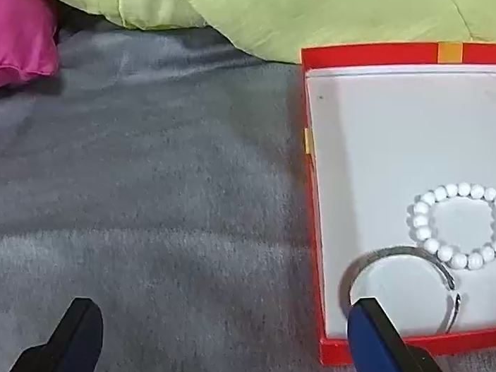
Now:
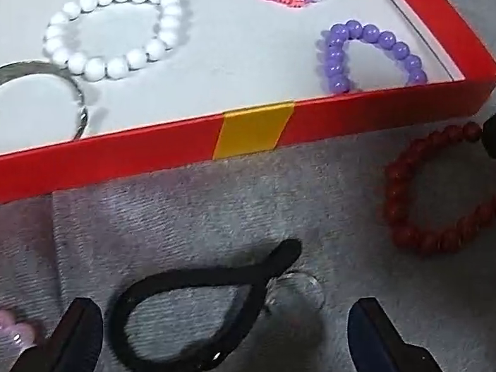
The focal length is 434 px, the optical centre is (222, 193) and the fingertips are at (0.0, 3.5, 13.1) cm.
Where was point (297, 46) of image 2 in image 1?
out of view
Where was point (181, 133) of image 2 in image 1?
out of view
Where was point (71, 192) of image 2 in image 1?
[446, 358]
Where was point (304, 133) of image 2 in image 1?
out of view
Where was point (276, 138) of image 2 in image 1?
out of view
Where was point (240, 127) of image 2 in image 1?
out of view
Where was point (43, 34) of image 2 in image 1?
[407, 218]
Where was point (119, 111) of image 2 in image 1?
[475, 297]
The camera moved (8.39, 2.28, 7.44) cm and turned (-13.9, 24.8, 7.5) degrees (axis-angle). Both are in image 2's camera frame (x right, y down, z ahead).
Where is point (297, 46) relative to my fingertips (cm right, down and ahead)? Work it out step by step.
In image 1: out of view, so can't triangulate
Estimated depth ≈ 19.9 cm
Right of the camera ≈ 3.6 cm
Down from the camera ≈ -7.1 cm
From the fingertips = (right, down, depth) - fingertips = (3.6, -7.1, 19.9) - (0.0, 3.5, 13.1) = (3.6, -10.6, 6.8) cm
Between the fingers? no
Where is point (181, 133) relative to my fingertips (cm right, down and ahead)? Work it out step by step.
In image 1: out of view, so can't triangulate
Estimated depth ≈ 14.3 cm
Right of the camera = (x - centre x) * depth / focal length = (181 - 222) * 14.3 / 434 = -1.4 cm
Down from the camera = (y - centre y) * depth / focal length = (133 - 193) * 14.3 / 434 = -2.0 cm
From the fingertips = (right, down, depth) - fingertips = (-1.4, -2.0, 14.3) - (0.0, 3.5, 13.1) = (-1.4, -5.5, 1.2) cm
Between the fingers? no
